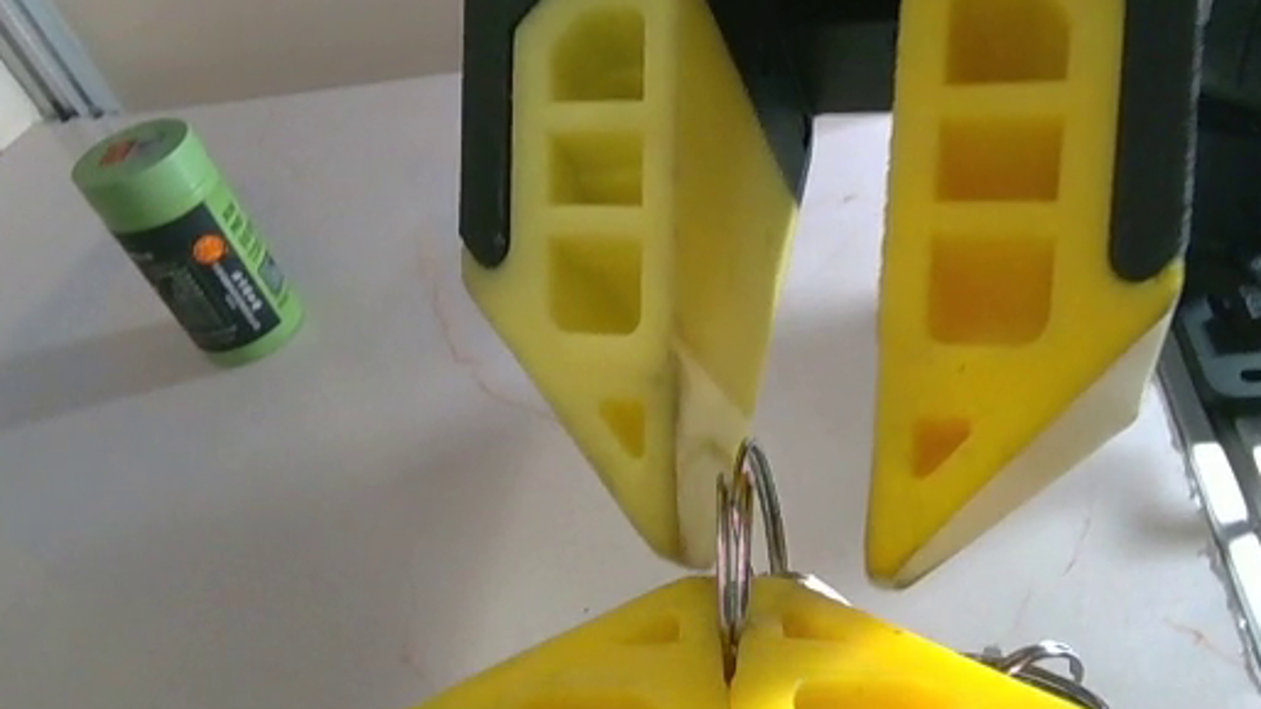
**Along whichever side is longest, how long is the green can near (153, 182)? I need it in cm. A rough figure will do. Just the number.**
11

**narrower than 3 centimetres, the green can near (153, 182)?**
No.

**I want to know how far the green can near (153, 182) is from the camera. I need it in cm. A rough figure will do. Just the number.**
39

